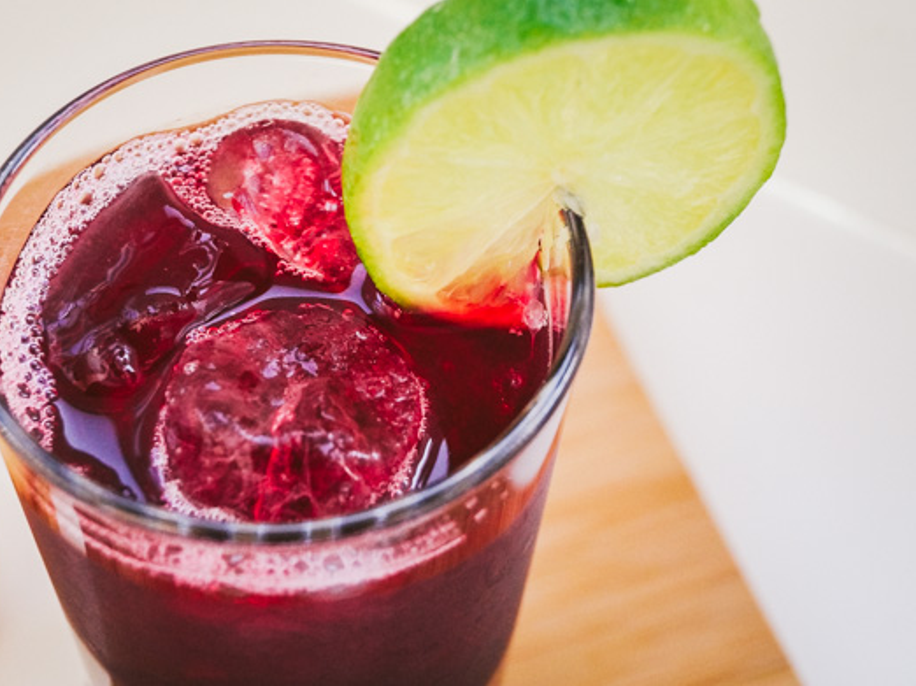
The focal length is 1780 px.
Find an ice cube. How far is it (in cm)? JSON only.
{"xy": [290, 416], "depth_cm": 22.9}
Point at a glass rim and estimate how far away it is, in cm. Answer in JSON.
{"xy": [248, 530], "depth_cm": 19.7}
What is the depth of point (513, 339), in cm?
24.3
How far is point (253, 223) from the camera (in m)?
0.266
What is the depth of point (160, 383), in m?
0.240
